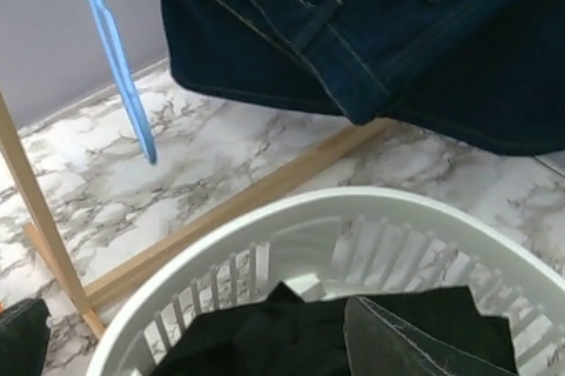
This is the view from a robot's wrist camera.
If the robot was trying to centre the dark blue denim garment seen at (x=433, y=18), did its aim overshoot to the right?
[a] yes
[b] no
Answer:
[b]
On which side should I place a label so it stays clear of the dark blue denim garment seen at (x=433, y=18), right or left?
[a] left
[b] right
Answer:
[a]
